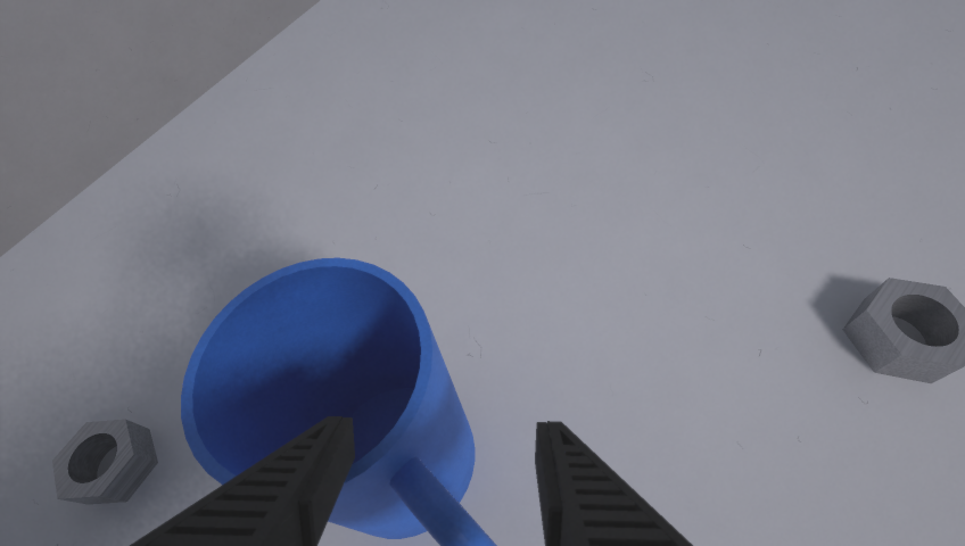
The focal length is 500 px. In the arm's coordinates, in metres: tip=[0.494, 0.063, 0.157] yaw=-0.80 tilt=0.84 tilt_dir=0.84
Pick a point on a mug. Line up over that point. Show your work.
Mug: at (345, 367)
Spot straight below the gripper: (485, 506)
Offset right in the image ≈ -0.054 m
Offset up in the image ≈ 0.045 m
Image right, in the arm's axes = (cos(yaw), sin(yaw)) = (cos(-0.80), sin(-0.80)) = (0.697, -0.717)
Image up, in the arm's axes = (-sin(yaw), cos(yaw)) = (0.717, 0.697)
Move = offset right × image right + offset up × image up = -0.054 × (0.697, -0.717) + 0.045 × (0.717, 0.697) = (-0.005, 0.070) m
Target = tip + move = (0.494, 0.063) + (-0.005, 0.070) = (0.489, 0.133) m
Distance to move = √((-0.005)² + 0.070²) = 0.070 m
Lined up before moving (within 0.02 m)? 0.070 ≥ 0.02, so no
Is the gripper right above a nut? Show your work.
Nut: at (89, 458)
Spot straight below the gripper: (485, 506)
Offset right in the image ≈ -0.181 m
Offset up in the image ≈ 0.016 m
Image right, in the arm's axes = (cos(yaw), sin(yaw)) = (cos(-0.80), sin(-0.80)) = (0.697, -0.717)
Image up, in the arm's axes = (-sin(yaw), cos(yaw)) = (0.717, 0.697)
Move = offset right × image right + offset up × image up = -0.181 × (0.697, -0.717) + 0.016 × (0.717, 0.697) = (-0.115, 0.141) m
Target = tip + move = (0.494, 0.063) + (-0.115, 0.141) = (0.379, 0.204) m
Distance to move = √((-0.115)² + 0.141²) = 0.182 m
Lined up (within 0.02 m)? 0.182 ≥ 0.02, so no
